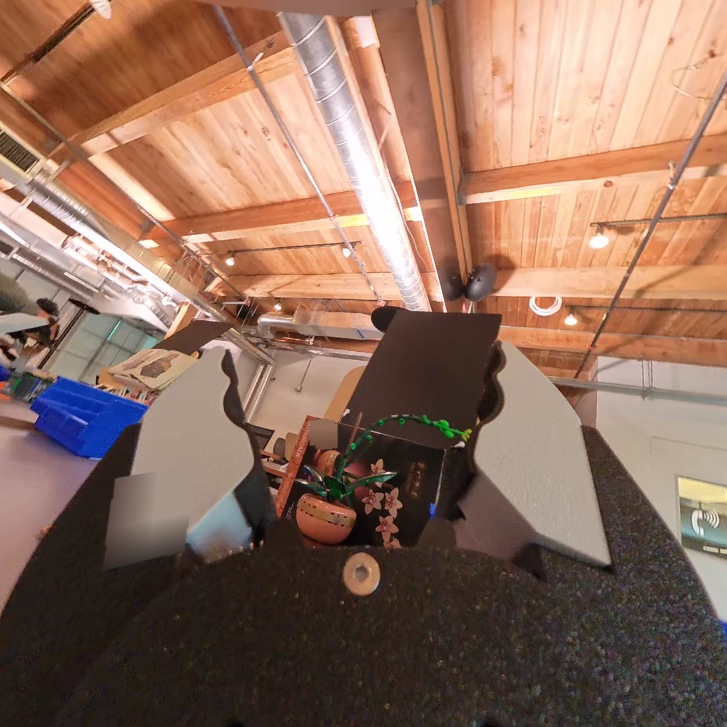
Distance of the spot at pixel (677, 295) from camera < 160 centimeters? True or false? False
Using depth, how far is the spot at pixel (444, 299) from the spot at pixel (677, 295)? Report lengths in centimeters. 221.1 centimeters
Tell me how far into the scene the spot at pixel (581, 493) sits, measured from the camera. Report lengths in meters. 0.066 meters
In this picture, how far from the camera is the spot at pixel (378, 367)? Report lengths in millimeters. 764 millimeters
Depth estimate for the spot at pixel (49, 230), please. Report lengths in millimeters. 4914 millimeters
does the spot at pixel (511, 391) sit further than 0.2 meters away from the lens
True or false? False
